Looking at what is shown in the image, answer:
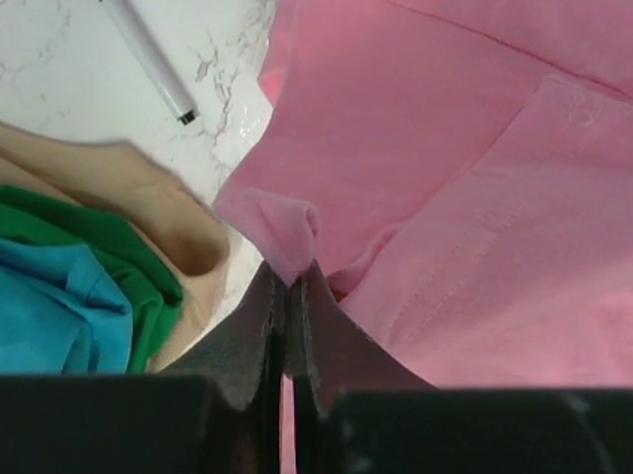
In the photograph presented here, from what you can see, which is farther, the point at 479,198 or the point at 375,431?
the point at 479,198

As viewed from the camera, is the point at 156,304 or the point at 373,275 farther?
the point at 156,304

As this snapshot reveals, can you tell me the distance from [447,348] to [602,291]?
7.7 cm

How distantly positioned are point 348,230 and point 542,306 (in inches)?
3.82

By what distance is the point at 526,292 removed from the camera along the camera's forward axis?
0.266 metres

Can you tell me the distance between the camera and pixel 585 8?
24.1 centimetres

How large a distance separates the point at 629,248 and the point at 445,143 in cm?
9.2

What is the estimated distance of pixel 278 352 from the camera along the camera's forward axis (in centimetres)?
9.0

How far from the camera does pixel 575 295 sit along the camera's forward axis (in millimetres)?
274

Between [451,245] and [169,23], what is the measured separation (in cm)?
17.1

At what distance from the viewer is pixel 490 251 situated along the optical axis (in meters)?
0.262

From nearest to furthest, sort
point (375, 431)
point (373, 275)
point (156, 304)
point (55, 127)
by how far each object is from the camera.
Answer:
point (375, 431)
point (373, 275)
point (156, 304)
point (55, 127)

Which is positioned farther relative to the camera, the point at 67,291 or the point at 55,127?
the point at 55,127

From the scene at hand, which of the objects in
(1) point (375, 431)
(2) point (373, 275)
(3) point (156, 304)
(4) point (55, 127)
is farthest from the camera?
(4) point (55, 127)

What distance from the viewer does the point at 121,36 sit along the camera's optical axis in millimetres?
279

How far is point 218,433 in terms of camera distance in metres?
0.041

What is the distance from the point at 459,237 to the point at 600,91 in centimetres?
8.8

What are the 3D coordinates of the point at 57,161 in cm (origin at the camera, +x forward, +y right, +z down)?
(31.2, -14.1, -4.1)

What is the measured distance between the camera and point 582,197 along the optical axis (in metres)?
0.259

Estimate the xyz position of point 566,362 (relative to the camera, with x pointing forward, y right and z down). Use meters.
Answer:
(0.299, 0.124, 0.063)

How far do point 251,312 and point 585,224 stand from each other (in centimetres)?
20.2

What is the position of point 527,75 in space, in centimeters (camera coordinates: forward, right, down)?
(25.4, 9.2, -7.1)

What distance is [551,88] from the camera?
9.95 inches
